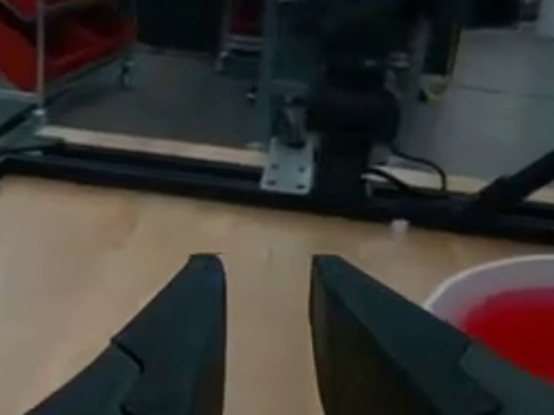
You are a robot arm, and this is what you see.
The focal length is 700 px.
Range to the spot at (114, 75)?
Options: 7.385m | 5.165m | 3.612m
3.612m

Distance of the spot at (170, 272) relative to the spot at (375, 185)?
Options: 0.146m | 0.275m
0.275m

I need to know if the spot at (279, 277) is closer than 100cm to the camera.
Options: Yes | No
Yes

